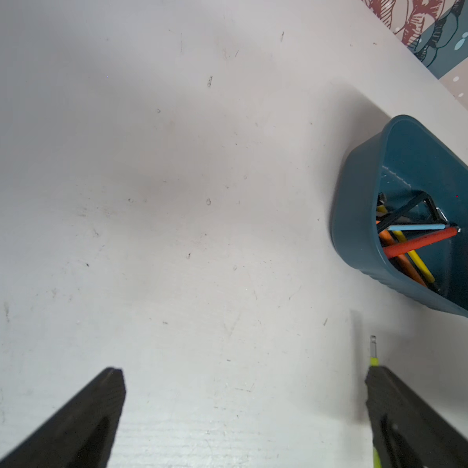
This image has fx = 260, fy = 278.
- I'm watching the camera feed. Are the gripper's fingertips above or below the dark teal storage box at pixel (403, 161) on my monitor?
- below
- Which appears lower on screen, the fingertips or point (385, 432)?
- point (385, 432)
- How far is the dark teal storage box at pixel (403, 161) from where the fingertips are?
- 322mm
